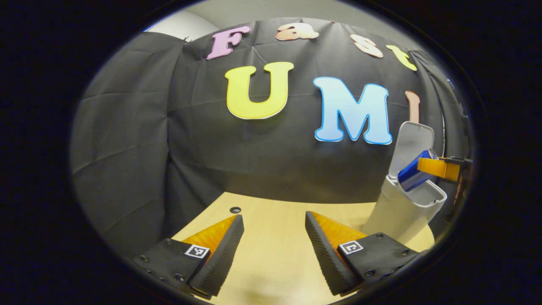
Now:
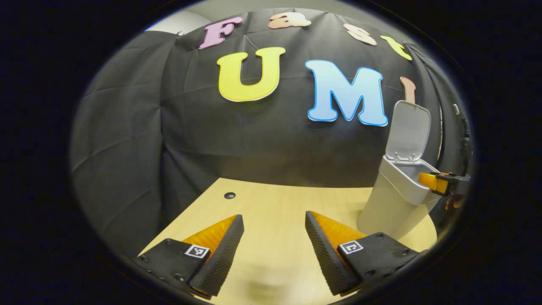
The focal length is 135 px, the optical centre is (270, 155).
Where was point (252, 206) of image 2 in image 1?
[257, 221]
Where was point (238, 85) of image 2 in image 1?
[246, 102]
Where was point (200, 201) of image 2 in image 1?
[205, 215]
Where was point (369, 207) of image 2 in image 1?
[370, 221]
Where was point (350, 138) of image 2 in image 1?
[355, 157]
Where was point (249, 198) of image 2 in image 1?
[254, 212]
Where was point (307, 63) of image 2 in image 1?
[315, 81]
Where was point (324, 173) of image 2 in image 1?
[328, 191]
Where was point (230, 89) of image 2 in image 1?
[239, 106]
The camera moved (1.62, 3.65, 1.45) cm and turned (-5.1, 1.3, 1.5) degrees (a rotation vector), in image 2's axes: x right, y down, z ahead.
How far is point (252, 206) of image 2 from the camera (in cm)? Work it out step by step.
Match in image 1: (257, 221)
Lens distortion: too large to triangulate
Estimated depth ~ 56.4 cm
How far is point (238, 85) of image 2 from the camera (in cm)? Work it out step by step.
Match in image 1: (246, 102)
Lens distortion: too large to triangulate
Estimated depth ~ 53.8 cm
